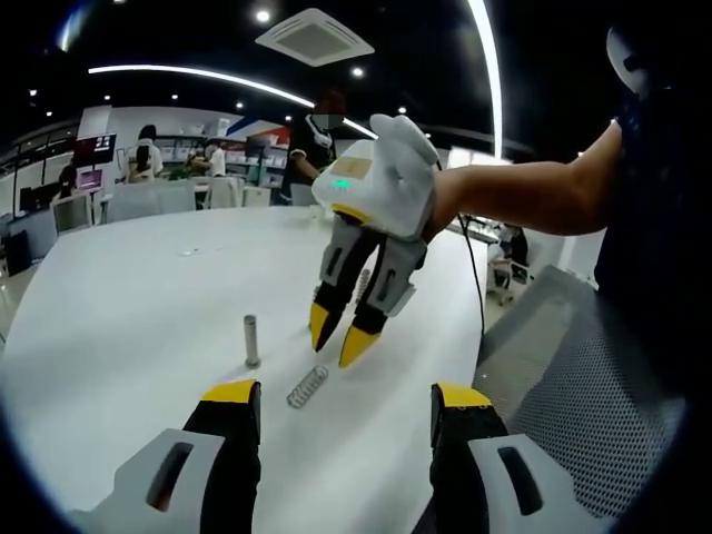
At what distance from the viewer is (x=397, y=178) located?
13.1 centimetres

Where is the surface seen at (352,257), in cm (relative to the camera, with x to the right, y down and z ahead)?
(-0.1, -1.7, 20.5)

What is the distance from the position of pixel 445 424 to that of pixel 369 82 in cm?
433.5

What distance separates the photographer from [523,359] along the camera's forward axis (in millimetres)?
242

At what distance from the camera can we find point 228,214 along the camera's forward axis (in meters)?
0.943

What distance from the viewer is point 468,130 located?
3518 millimetres

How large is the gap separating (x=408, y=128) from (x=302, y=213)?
1193 millimetres

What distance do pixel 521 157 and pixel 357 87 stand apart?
3.317 meters

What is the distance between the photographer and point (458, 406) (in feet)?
0.271

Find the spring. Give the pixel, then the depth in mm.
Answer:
(307,385), 205 mm

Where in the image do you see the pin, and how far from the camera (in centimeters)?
(253, 339), 20.0 centimeters

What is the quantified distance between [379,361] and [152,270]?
1.436ft

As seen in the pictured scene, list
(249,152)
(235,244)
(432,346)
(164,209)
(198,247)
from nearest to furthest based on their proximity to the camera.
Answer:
(432,346)
(198,247)
(235,244)
(164,209)
(249,152)

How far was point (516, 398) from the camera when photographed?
0.201m

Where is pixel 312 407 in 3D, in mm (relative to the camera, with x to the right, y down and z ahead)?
(-36, 117, 185)

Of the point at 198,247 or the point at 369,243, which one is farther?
the point at 198,247

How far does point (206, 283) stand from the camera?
346mm

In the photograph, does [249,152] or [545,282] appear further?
[249,152]

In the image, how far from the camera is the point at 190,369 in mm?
182
